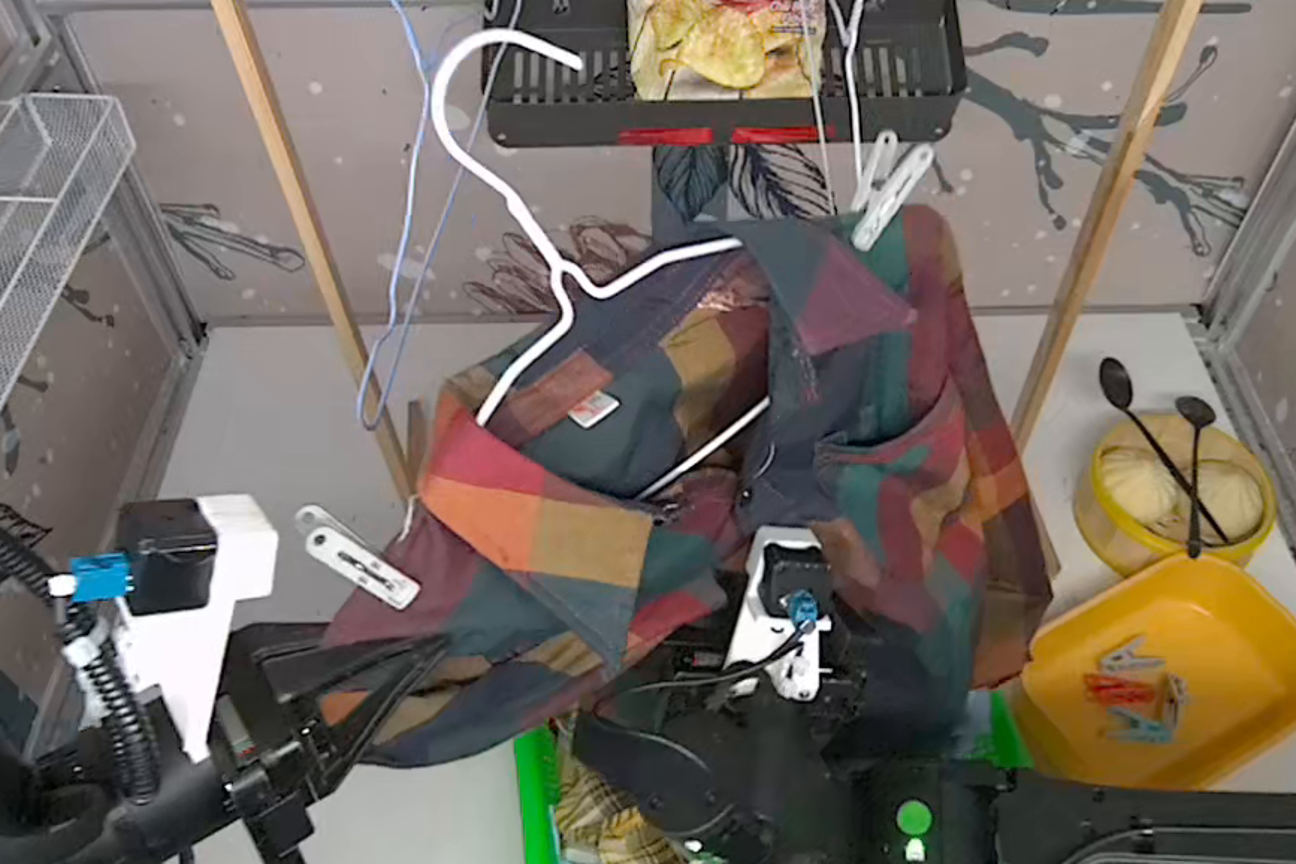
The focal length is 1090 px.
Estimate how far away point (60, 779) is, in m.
0.401
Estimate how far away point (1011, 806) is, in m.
0.484
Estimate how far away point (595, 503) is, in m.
0.451
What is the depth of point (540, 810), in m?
0.790
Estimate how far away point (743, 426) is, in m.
0.526
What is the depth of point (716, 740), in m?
0.487
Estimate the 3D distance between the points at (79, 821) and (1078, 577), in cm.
88.1
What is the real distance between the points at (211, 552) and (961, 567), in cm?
47.0
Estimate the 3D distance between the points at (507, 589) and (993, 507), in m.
0.393
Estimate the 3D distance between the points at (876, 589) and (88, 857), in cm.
39.8
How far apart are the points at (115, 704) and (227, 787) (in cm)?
4.9
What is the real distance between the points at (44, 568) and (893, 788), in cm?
36.7
